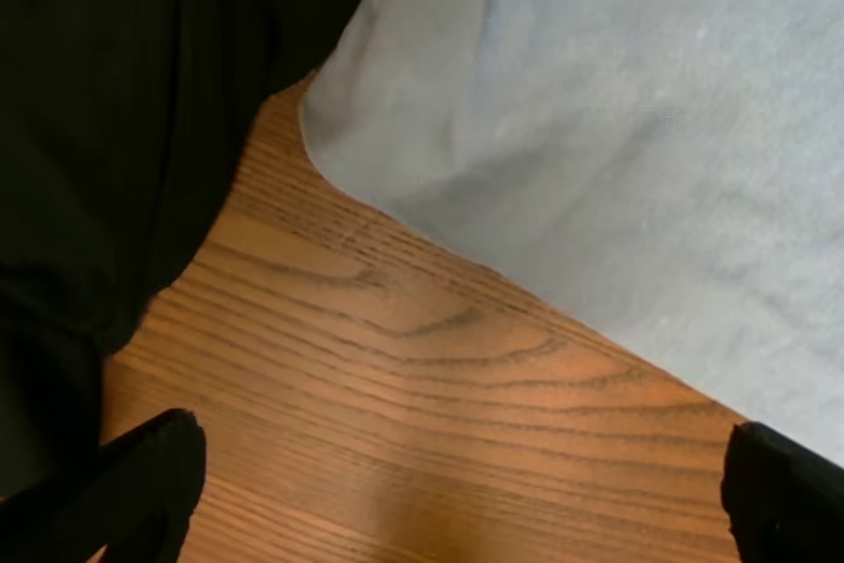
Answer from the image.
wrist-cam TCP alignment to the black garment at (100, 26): left 10.6 cm, then up 5.0 cm
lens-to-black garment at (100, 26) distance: 17.2 cm
